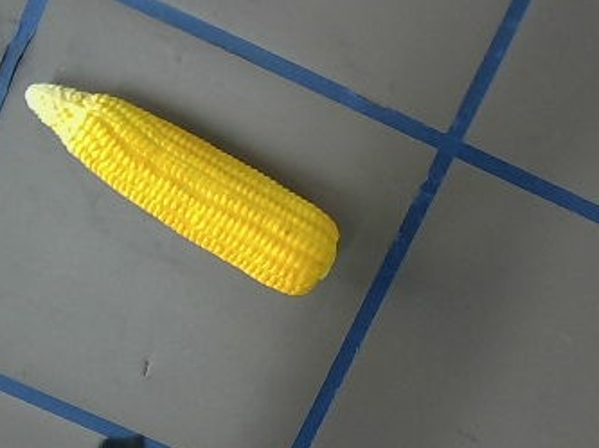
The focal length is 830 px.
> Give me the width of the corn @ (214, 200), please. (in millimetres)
It measures about 46 millimetres.
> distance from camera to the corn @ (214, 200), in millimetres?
The depth is 427 millimetres.
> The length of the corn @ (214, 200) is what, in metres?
Roughly 0.183 metres at its longest.
